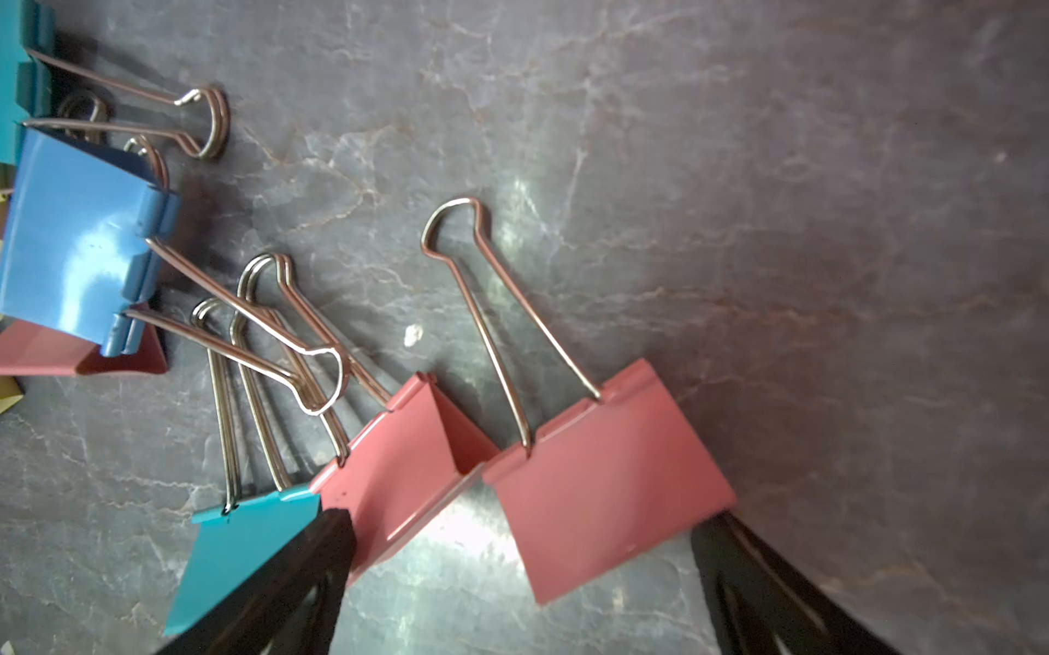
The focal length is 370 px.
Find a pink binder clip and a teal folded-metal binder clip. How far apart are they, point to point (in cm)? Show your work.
Pink binder clip: at (613, 478), depth ~ 8.9 cm
Teal folded-metal binder clip: at (246, 528), depth ~ 12.1 cm
Gap in the image plane ~ 11.6 cm
Depth gap = 12.1 - 8.9 = 3.2 cm
Total distance = sqrt(gap in the image plane**2 + depth gap**2) = sqrt(11.6**2 + 3.2**2) = 12.0 cm
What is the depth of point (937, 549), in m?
0.09
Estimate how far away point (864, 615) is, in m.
0.09
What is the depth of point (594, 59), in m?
0.10
